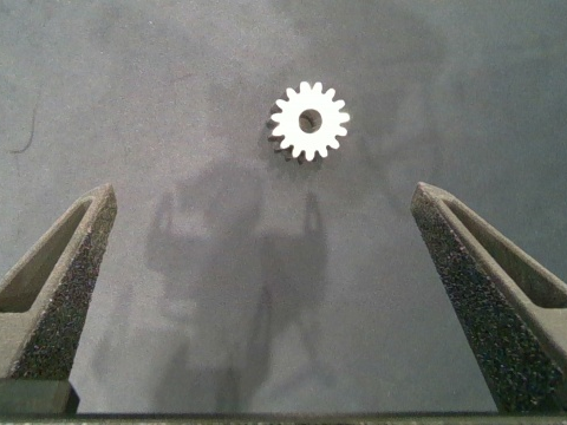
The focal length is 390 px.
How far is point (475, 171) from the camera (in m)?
0.282
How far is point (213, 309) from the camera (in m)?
0.290
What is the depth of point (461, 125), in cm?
27.8
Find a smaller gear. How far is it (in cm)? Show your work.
Position in the image: (308, 117)
Opposite edges: (273, 111), (346, 130)
Size in the image = sqrt((346 - 273)^2 + (130 - 111)^2) = 75 px
Physical size: about 4.9 cm
Distance from the camera = focal length * physical size / size in the image = 390 * 4.9 / 75 = 25.5 cm
